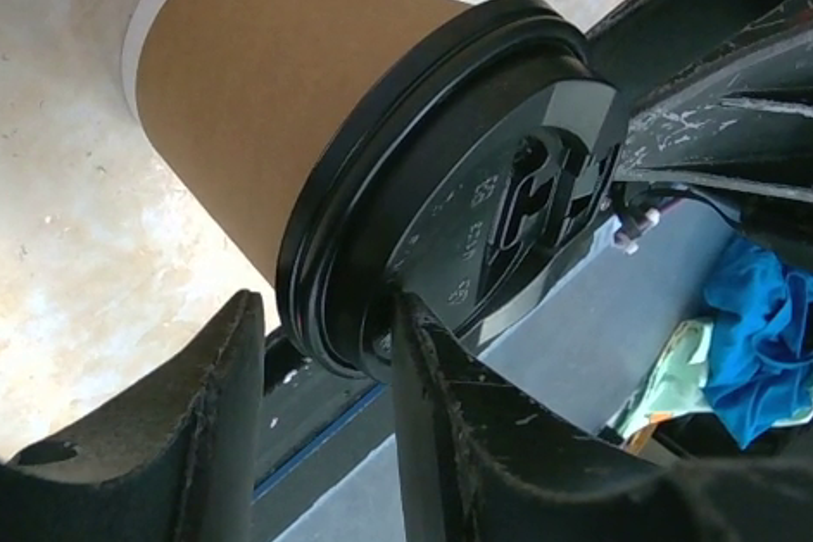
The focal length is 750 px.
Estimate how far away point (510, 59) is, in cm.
13.5
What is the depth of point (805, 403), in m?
0.844
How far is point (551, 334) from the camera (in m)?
0.541
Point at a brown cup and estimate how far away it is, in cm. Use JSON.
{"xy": [268, 33], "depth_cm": 15.5}
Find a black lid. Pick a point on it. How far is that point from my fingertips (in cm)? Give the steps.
Where the fingertips would meet: at (324, 311), depth: about 14.9 cm
Black lid: at (456, 180), depth: about 13.0 cm
Ahead = object depth - fingertip depth = 13.0 - 14.9 = -1.9 cm
Right of the fingertips: about 2.3 cm
Down from the fingertips: about -2.5 cm
Straight-line distance = sqrt(ahead^2 + right^2 + down^2) = sqrt((-1.9)^2 + 2.3^2 + (-2.5)^2) = 3.9 cm
